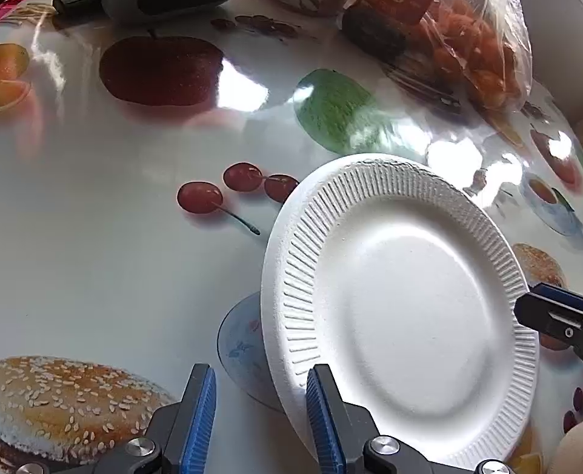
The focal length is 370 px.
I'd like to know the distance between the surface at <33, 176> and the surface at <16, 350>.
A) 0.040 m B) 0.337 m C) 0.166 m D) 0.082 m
D) 0.082 m
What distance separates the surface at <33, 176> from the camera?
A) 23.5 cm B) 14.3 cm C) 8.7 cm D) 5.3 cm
B) 14.3 cm
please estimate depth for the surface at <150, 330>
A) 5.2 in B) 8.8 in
A) 5.2 in
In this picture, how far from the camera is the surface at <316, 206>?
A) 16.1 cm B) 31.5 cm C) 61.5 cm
A) 16.1 cm
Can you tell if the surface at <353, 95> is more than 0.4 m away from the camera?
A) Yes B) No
B) No
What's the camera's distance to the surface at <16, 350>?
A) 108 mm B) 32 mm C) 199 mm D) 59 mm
A) 108 mm
